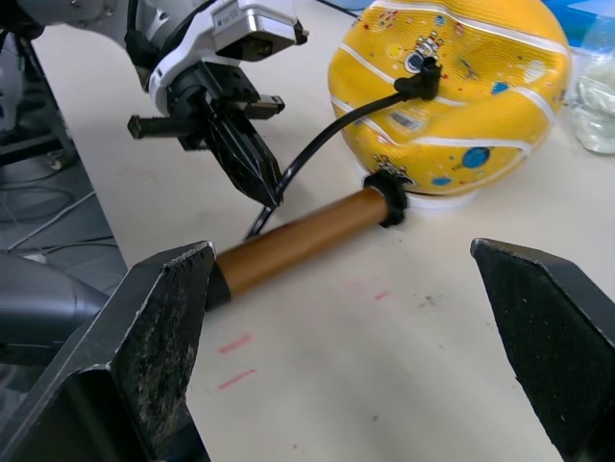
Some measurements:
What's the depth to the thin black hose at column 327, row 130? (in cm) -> I'd say 28 cm.
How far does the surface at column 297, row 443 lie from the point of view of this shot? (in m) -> The camera is 0.18 m from the surface at column 297, row 443.
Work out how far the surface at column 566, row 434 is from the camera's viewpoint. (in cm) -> That's 7 cm.
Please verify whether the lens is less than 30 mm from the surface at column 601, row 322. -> no
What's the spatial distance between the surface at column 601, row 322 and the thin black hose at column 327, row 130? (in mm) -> Looks like 237 mm.
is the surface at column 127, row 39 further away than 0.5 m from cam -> no
